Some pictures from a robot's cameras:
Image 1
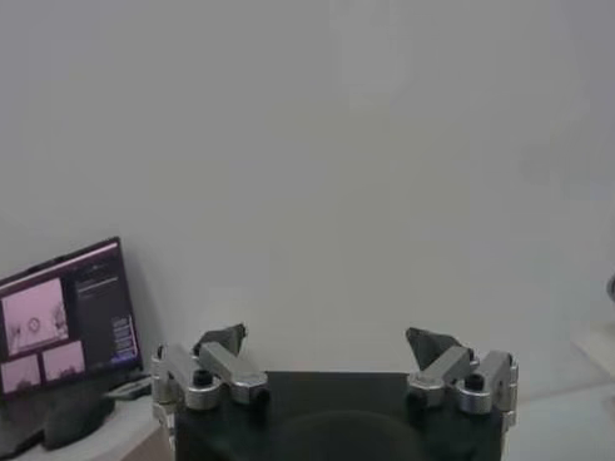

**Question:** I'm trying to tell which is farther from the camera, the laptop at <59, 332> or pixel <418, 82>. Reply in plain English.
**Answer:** Measured from the camera, the farther of the laptop at <59, 332> and pixel <418, 82> is the laptop at <59, 332>.

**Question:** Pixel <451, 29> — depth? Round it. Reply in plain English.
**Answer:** Pixel <451, 29> appears at a camera distance of 63 cm.

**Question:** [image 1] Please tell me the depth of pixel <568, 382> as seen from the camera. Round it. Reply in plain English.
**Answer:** The distance from the camera to pixel <568, 382> is 61 cm.

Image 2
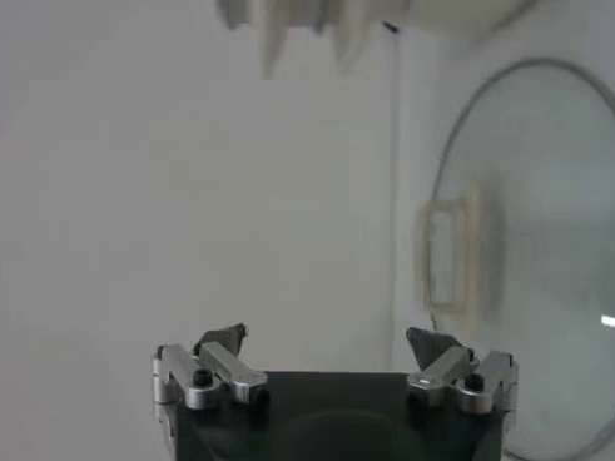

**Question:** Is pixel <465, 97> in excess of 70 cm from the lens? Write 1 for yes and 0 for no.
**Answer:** 0

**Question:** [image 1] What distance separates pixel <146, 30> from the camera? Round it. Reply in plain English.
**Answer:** The depth of pixel <146, 30> is 76 cm.

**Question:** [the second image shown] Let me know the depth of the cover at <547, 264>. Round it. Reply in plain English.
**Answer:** In camera coordinates, the cover at <547, 264> has a depth of 28 cm.

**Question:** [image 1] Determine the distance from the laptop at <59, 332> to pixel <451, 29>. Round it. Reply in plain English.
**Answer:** Straight-line distance, the laptop at <59, 332> to pixel <451, 29>: 87 cm.

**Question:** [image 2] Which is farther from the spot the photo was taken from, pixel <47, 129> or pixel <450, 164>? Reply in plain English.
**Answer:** For pixel <47, 129> versus pixel <450, 164>, the deeper object is pixel <47, 129>.

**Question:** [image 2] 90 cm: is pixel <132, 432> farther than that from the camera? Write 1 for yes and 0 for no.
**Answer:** 0

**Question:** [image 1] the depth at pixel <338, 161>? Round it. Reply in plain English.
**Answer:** The depth of pixel <338, 161> is 68 cm.

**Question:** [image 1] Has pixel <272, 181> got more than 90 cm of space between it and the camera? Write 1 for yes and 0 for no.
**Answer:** 0

